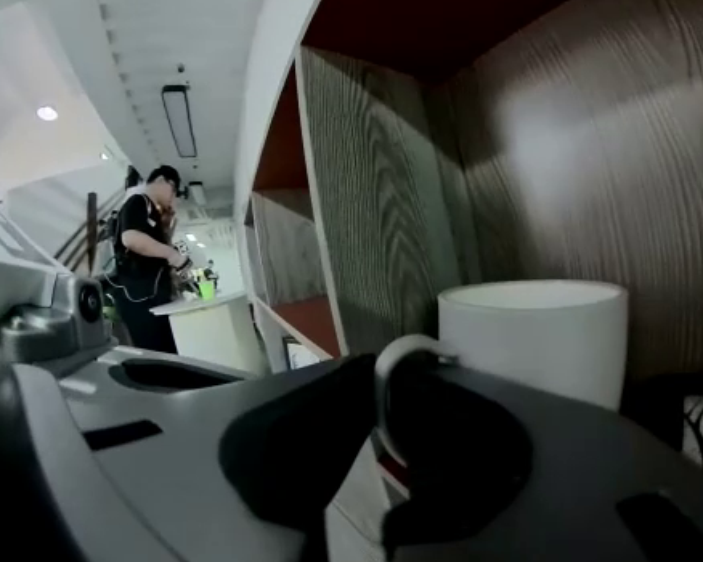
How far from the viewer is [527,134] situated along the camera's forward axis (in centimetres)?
11.9

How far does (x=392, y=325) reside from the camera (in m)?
0.142

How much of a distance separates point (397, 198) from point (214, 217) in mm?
4892

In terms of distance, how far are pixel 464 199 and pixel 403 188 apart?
65mm

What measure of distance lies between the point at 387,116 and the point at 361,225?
0.082 meters

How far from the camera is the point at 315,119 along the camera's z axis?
0.118 m

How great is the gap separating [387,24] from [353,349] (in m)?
0.195

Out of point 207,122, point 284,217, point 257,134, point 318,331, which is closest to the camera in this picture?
point 318,331

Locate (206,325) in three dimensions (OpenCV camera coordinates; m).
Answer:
(-0.729, 0.235, 1.168)

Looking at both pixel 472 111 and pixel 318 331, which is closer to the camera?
pixel 472 111

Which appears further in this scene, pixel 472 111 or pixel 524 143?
pixel 472 111

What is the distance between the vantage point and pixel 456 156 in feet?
0.561

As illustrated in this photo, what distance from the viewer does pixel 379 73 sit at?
135 millimetres

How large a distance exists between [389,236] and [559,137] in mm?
130

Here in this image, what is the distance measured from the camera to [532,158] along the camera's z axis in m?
0.122

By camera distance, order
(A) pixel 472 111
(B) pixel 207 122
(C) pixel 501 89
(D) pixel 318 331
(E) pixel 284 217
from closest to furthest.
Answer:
(C) pixel 501 89 < (A) pixel 472 111 < (D) pixel 318 331 < (E) pixel 284 217 < (B) pixel 207 122

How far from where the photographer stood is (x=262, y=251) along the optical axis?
0.398 metres

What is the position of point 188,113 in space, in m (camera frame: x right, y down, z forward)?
(-1.474, -1.365, 1.628)

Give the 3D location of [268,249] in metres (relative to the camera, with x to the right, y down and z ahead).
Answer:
(-0.140, -0.050, 0.402)

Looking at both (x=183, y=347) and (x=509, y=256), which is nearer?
(x=509, y=256)

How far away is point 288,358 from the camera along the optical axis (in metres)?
0.710

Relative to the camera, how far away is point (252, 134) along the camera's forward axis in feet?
4.078

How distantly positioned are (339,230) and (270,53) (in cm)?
113.5
